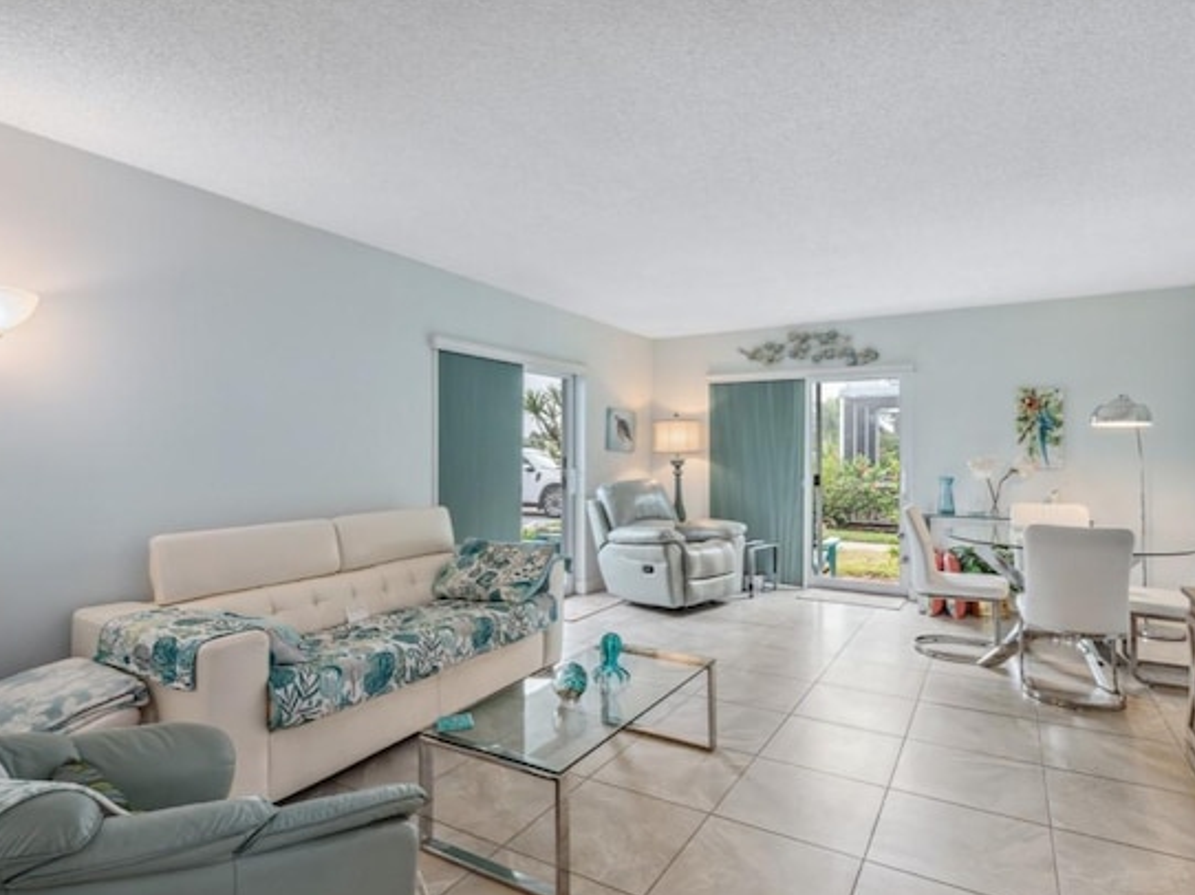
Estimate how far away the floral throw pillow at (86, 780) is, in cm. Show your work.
Edge pixels: (52, 771), (129, 805)
True span ≈ 18.2 cm
Span in pixels = √((129 - 52)² + (805 - 771)²) = 84 px
Focal length ≈ 660 px
Distance from the camera = focal length · true span / span in pixels = 660 · 18.2 / 84 = 143.0 cm
